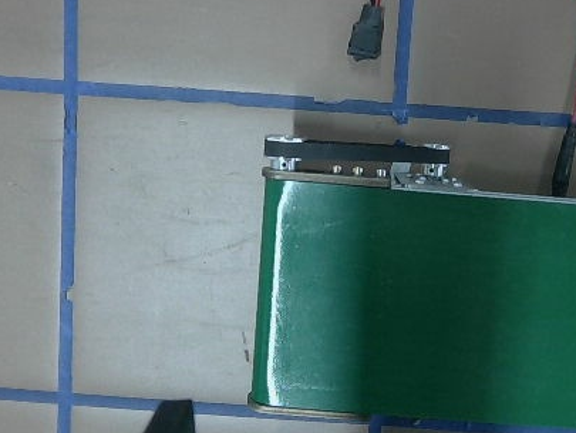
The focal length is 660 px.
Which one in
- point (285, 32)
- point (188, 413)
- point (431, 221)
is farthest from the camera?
point (285, 32)

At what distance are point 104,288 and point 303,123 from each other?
194 mm

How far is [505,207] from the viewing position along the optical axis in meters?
0.403

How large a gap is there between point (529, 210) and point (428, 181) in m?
0.066

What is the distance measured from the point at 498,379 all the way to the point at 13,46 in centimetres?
40.6

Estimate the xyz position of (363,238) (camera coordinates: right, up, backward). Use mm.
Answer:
(47, -14, -413)

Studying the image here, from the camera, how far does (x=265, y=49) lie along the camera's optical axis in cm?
46.7

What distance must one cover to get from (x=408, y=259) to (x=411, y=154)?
0.226 ft

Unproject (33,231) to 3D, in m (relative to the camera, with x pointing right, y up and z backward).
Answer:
(-0.188, -0.010, -0.507)

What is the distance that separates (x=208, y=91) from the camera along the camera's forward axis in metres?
0.476

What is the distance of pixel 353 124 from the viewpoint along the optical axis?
47.2 centimetres

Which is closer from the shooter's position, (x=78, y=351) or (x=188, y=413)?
(x=188, y=413)

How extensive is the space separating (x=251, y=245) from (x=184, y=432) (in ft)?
1.164

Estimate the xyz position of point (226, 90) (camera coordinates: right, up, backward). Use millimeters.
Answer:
(-44, 91, -475)

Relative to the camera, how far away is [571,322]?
41.2cm

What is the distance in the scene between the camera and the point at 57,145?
493mm

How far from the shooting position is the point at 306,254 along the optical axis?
0.418 metres

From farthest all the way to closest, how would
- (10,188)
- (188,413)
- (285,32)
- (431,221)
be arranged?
(10,188) → (285,32) → (431,221) → (188,413)

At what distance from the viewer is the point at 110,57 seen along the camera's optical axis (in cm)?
47.7

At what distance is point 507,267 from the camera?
409mm

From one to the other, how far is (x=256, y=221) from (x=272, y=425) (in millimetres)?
160

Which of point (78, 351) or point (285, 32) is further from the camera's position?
point (78, 351)
